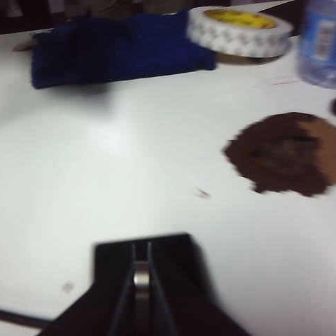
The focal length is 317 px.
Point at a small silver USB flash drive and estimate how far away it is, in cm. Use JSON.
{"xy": [141, 276], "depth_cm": 9.2}
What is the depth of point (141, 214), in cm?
19.2
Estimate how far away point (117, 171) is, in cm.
22.5
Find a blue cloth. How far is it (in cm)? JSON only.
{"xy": [117, 49], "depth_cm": 38.5}
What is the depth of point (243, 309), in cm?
14.6
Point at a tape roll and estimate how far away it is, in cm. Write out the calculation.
Pixel: (239, 29)
Opposite edges: (188, 24), (288, 41)
Apparent size = sqrt((288 - 188)^2 + (41 - 24)^2) = 101 px
True size ≈ 11.0 cm
Depth = focal length * true size / apparent size = 317 * 11.0 / 101 = 34.5 cm
